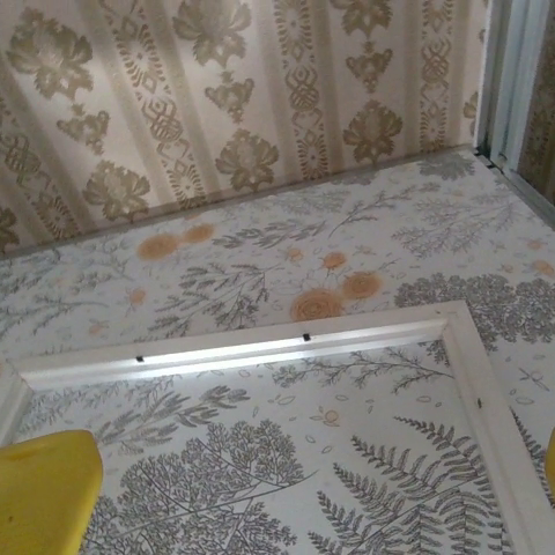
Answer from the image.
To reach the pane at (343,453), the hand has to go right.
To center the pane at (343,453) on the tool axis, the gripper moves 0.02 metres to the right and 0.13 metres down.
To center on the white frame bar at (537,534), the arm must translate right.
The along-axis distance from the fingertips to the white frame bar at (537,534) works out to 0.08 metres.
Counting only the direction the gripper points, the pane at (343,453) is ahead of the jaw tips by 0.13 metres.
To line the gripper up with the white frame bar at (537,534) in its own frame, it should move 0.11 metres to the right and 0.14 metres down.
